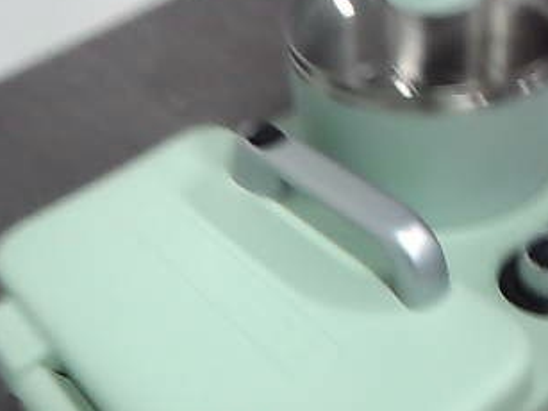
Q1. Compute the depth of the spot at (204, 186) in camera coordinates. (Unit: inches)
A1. From the lens, the spot at (204, 186) is about 17.9 in away.

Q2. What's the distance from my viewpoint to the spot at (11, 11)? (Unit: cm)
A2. From the lens, the spot at (11, 11) is about 73.6 cm away.

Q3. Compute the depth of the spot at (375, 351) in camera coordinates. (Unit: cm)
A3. The camera is separated from the spot at (375, 351) by 35.5 cm.

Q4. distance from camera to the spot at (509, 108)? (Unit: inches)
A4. The camera is separated from the spot at (509, 108) by 16.0 in.

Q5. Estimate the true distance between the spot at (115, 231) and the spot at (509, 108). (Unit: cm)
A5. From the spot at (115, 231) to the spot at (509, 108) it is 21.2 cm.

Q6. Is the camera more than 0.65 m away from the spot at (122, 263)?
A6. No.

